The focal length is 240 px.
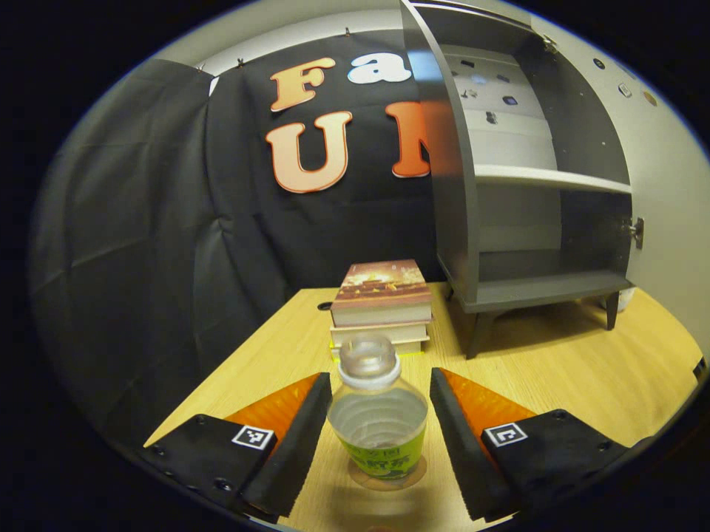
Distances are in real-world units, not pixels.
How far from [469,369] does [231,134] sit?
111.1 centimetres

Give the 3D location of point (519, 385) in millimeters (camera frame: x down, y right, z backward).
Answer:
(216, 253, -259)

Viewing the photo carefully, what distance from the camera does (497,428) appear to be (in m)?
0.058

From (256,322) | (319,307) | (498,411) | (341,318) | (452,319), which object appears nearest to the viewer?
(498,411)

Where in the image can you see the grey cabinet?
[542,284]

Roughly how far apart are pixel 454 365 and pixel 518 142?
64.2 centimetres

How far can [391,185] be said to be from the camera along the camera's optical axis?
2.207 ft

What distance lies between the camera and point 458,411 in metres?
0.083

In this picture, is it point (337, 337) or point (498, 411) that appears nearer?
point (498, 411)

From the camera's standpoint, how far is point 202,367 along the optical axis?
2.044 feet

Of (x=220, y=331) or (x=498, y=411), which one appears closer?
(x=498, y=411)

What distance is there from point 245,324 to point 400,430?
885 mm

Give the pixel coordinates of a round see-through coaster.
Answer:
[418, 467]

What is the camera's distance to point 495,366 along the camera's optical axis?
1.047ft

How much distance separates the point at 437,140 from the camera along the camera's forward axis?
1.260 feet

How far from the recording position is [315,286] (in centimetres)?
85.2

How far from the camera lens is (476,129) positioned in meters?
0.454

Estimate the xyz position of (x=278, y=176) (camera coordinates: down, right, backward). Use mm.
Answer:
(-351, -274, -744)

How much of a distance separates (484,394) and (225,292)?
88.0 cm

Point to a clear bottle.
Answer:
(377,417)
